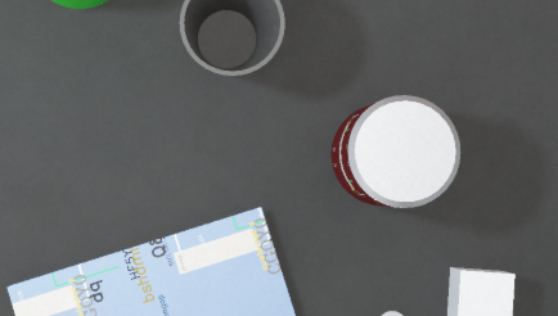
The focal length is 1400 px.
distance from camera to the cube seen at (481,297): 99 cm.
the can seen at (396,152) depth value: 92 cm.
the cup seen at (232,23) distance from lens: 102 cm.
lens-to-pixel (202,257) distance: 100 cm.
